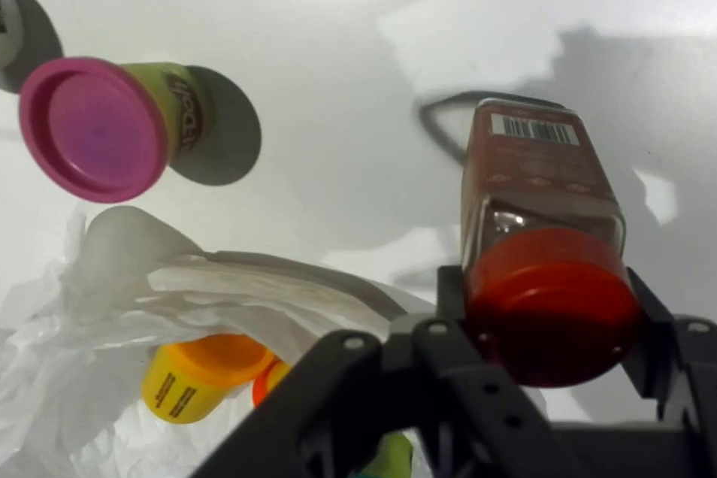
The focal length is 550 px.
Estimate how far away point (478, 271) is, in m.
0.139
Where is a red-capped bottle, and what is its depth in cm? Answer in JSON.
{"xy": [552, 304], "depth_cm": 13.0}
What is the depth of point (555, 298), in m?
0.129
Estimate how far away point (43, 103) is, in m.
0.190
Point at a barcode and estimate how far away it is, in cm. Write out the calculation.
Position in the image: (528, 129)
Opposite edges: (492, 123), (576, 136)
Apparent span = sqrt((576 - 492)^2 + (136 - 123)^2) = 85 px
Real span ≈ 2.7 cm
Depth = focal length * real span / apparent span = 550 * 2.7 / 85 = 17.5 cm
